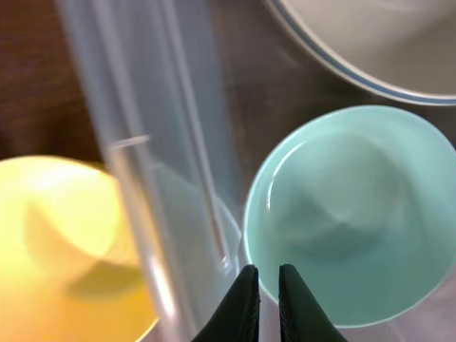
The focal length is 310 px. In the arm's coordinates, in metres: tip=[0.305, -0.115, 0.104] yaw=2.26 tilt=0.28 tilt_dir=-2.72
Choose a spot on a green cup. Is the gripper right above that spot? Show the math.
Green cup: at (358, 204)
Where the gripper would land: (257, 195)
Error right in the image ≈ 0.071 m
Error up in the image ≈ -0.010 m
Image right, in the arm's axes = (cos(yaw), sin(yaw)) = (cos(2.26), sin(2.26)) = (-0.636, 0.772)
Image up, in the arm's axes = (-sin(yaw), cos(yaw)) = (-0.772, -0.636)
Move = error right * image right + error up * image up = 0.071 * (-0.636, 0.772) + (-0.010) * (-0.772, -0.636) = (-0.037, 0.061) m
Target = tip + move = (0.305, -0.115) + (-0.037, 0.061) = (0.268, -0.054) m
Length of the move = sqrt((-0.037)^2 + 0.061^2) = 0.071 m
Lined up (within 0.02 m)? 0.071 >= 0.02, so no
